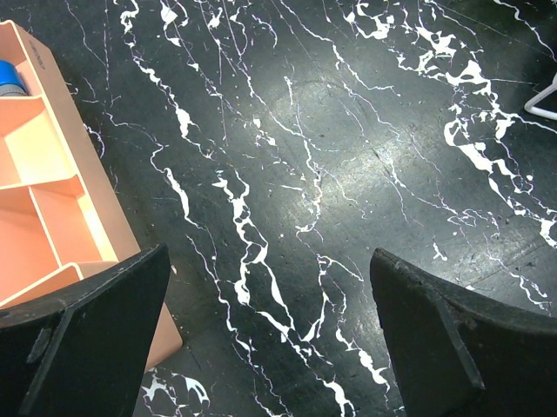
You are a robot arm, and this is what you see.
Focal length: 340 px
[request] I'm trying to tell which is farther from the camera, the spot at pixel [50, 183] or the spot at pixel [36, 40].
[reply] the spot at pixel [36, 40]
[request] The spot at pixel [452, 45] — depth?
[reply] 11.1 inches
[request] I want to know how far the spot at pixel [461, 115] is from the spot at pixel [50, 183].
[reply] 13.1 inches
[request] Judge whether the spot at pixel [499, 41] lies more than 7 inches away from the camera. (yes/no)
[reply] yes
